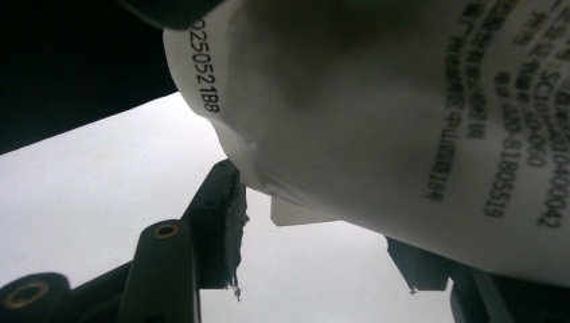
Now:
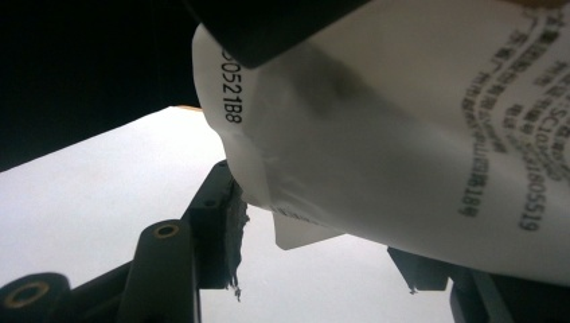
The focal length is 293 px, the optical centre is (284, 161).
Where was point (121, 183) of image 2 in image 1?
[129, 165]
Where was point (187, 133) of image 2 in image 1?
[196, 118]
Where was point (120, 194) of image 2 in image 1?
[128, 175]
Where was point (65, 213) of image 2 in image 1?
[73, 192]
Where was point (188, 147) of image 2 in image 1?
[197, 131]
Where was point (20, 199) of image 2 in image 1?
[30, 178]
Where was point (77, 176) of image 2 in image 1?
[85, 157]
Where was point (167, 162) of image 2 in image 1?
[175, 145]
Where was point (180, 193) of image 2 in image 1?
[188, 175]
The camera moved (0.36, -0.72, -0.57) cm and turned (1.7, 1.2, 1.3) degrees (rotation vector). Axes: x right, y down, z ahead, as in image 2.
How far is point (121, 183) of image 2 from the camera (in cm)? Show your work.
Same point in image 1: (129, 165)
Lens distortion: small
Corrected for the turn = (129, 165) rotated by (-1.7, -1.2, -1.3) degrees = (121, 177)
Disparity in y = 177 - 183 = -6 px, too small to triangulate
Depth by eye ≈ 31.1 cm
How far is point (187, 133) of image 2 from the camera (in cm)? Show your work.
Same point in image 1: (196, 118)
Lens distortion: small
Corrected for the turn = (196, 118) rotated by (-1.7, -1.2, -1.3) degrees = (189, 129)
Disparity in y = 129 - 133 = -4 px, too small to triangulate
Depth by eye ≈ 44.0 cm
